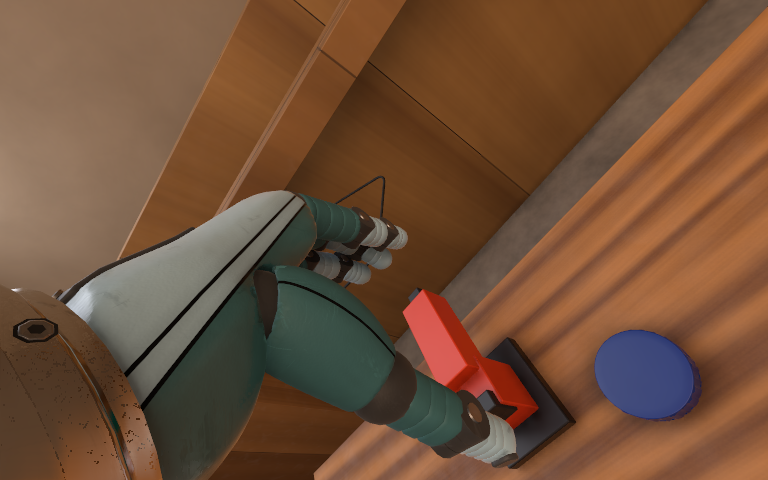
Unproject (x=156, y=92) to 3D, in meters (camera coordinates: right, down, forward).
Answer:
(-0.737, -0.478, 1.177)

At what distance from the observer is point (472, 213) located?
4.838 ft

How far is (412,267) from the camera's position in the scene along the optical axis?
1.54 m

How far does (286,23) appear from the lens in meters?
0.91

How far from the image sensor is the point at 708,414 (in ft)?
1.04

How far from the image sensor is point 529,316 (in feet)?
1.56

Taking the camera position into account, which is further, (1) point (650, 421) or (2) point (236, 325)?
(1) point (650, 421)

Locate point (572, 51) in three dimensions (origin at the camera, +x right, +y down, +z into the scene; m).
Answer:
(0.624, -0.624, 1.203)

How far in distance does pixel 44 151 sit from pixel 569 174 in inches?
72.23

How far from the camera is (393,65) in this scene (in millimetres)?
1050

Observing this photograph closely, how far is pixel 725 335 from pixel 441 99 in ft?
3.25

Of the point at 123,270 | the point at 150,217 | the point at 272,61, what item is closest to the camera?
the point at 123,270

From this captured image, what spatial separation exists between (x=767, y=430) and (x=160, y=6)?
148.6cm

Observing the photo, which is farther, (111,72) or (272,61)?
(111,72)

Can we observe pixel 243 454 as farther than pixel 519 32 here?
Yes

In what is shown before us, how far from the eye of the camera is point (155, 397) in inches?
2.05

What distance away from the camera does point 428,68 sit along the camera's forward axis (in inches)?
42.76

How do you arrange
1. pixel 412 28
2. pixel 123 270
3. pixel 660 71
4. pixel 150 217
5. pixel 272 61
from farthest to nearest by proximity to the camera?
pixel 660 71, pixel 150 217, pixel 412 28, pixel 272 61, pixel 123 270

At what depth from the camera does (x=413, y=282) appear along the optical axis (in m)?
1.60

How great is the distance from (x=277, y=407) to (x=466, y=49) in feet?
4.30

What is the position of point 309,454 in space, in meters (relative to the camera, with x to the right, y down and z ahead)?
(-0.308, 0.887, 1.504)

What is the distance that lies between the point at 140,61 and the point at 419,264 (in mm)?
1192

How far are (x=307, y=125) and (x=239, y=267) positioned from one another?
2.814ft
